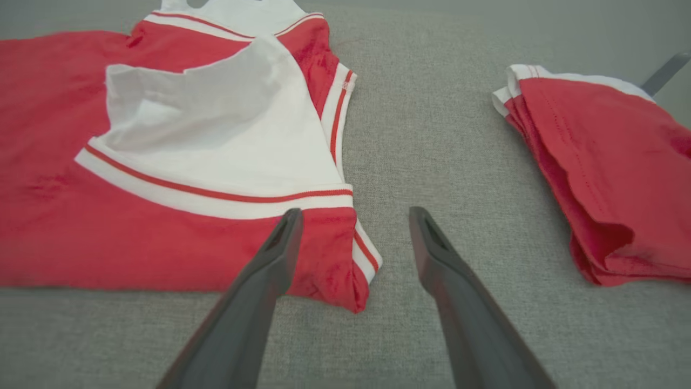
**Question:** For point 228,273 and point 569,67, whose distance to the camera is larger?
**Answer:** point 569,67

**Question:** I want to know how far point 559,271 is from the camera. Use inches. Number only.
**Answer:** 5.9

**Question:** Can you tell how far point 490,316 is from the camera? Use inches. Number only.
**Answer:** 2.5

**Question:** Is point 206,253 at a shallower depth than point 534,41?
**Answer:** Yes

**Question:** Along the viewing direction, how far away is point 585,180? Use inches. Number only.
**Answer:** 5.9

